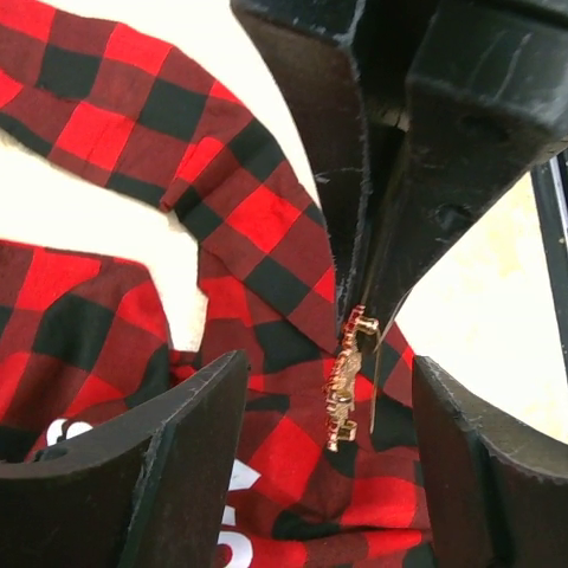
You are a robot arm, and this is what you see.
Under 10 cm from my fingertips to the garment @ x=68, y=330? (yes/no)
no
